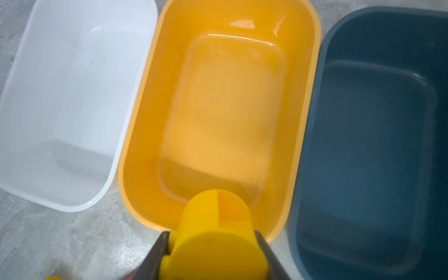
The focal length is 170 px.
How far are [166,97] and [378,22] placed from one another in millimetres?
228

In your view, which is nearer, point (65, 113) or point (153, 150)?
point (153, 150)

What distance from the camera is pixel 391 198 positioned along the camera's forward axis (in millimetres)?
208

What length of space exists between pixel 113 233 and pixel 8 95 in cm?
19.9

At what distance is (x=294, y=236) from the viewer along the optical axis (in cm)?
14.9

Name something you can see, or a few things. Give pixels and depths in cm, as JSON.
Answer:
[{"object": "yellow container", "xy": [136, 121], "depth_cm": 16.9}, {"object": "rounded yellow lego", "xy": [214, 229], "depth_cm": 6.5}]

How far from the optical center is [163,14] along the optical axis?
18.1 centimetres

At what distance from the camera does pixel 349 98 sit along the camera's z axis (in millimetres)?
224

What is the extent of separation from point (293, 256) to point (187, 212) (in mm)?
112

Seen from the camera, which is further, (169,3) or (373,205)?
(373,205)

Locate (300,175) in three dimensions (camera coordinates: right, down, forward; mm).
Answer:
(64, 29, 155)

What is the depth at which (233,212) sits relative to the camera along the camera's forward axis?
0.079 m

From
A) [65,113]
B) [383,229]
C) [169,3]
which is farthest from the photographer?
[65,113]

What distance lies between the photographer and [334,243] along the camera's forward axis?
20.5 centimetres

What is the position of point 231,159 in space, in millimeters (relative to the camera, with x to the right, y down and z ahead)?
(8, 24, 221)

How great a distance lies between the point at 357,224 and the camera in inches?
8.12

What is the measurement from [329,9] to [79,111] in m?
0.374

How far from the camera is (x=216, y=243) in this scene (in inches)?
2.55
